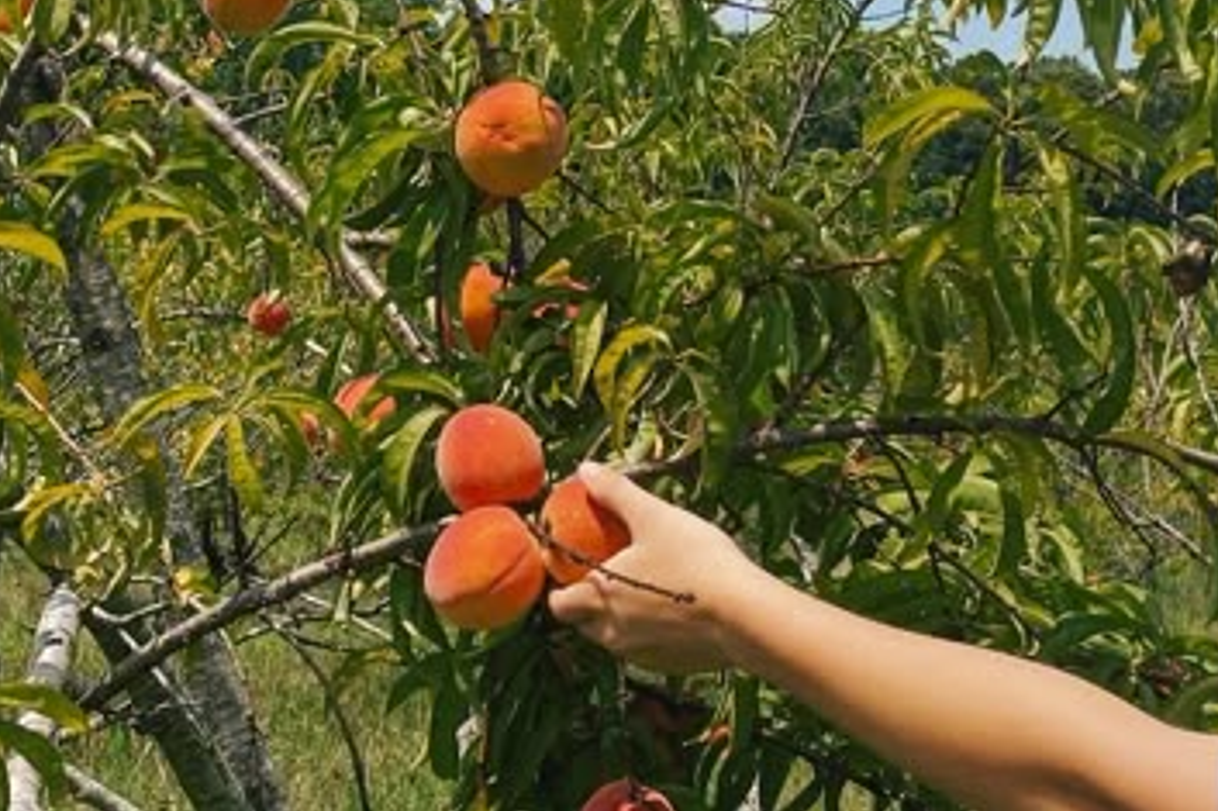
Prompt: I want to know how far the red blushed peach at 484,571 is from the camera. Give it in centimeters. Use a full sentence.
Response: The red blushed peach at 484,571 has a depth from the camera of 175 cm.

Prompt: What distance is the surface at 595,312 from the camera at (centimeters)? Use a full sentence.
Response: The surface at 595,312 appears at a camera distance of 184 cm.

Prompt: What is the Euclidean distance between the surface at 426,150 and the red blushed peach at 484,571 (centimeters)? Use a full sentence.
Response: The actual distance between the surface at 426,150 and the red blushed peach at 484,571 is close to 29 cm.

Prompt: What's the z-distance of the surface at 426,150 from the camera (centimeters)? Use a full sentence.
Response: The camera sees the surface at 426,150 at a depth of 189 cm.

Prompt: the depth at the surface at 722,277 (centimeters)? Use a full sentence.
Response: The surface at 722,277 appears at a camera distance of 185 cm.

Prompt: I'd like the distance from the camera to the surface at 522,329. Give it in centimeters. Use a full sentence.
Response: Measured from the camera, the surface at 522,329 is 190 cm away.

